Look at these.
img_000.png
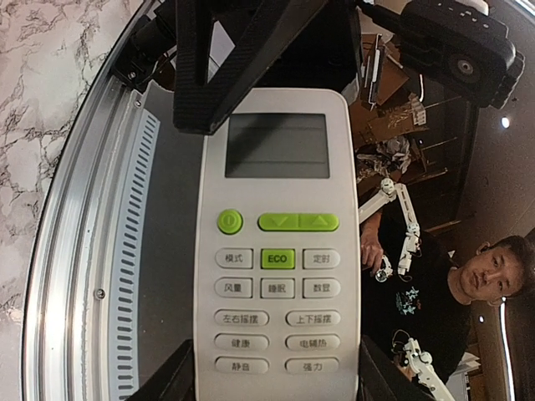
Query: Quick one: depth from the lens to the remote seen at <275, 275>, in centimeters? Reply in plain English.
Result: I'd estimate 8.7cm.
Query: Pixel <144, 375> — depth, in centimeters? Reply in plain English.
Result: Estimated at 25.1cm.
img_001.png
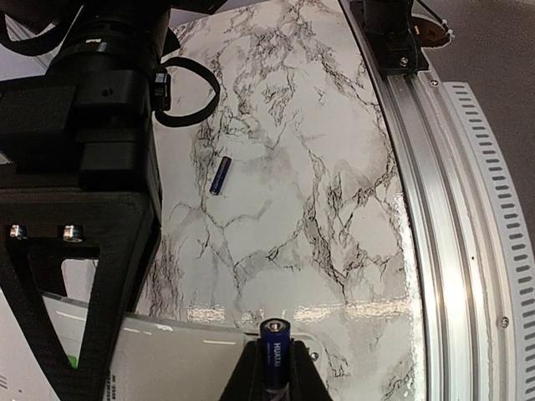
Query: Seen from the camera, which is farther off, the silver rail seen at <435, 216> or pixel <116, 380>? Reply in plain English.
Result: The farther one is the silver rail seen at <435, 216>.
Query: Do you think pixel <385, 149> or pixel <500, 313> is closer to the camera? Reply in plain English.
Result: Pixel <500, 313> is nearer.
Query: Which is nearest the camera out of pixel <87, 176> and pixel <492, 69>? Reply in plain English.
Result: That's pixel <87, 176>.
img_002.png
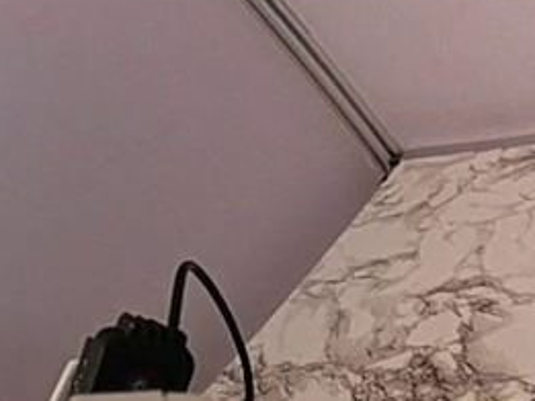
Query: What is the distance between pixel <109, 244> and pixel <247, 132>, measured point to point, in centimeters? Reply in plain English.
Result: Straight line: 23.0cm.
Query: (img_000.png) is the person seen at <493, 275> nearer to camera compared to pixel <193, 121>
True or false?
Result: False.
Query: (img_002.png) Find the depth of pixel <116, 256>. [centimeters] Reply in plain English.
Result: 81.3cm from the camera.
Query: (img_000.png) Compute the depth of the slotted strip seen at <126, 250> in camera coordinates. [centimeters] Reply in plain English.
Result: Depth: 29.2cm.
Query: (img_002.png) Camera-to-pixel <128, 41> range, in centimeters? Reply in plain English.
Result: Somewhere near 83.9cm.
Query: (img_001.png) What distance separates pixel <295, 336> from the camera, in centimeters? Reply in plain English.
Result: That's 22.2cm.
